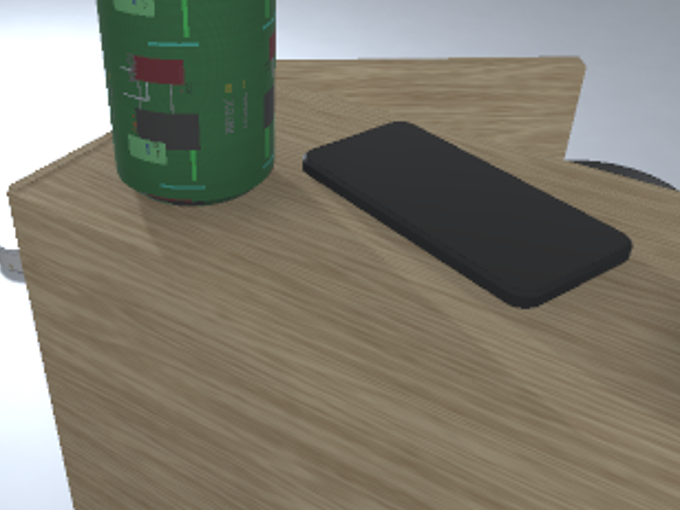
Question: Who's farther from the camera here, pixel (x=656, y=56) or the jar seen at (x=186, y=23)?
Answer: I think pixel (x=656, y=56).

Question: Is the phone seen at (x=469, y=213) or pixel (x=23, y=142) the nearer one?
Answer: Going with the phone seen at (x=469, y=213).

Question: Checking: how far is pixel (x=34, y=153) from my camera right now (centimeters)?
Answer: It's roughly 134.5 cm from the lens.

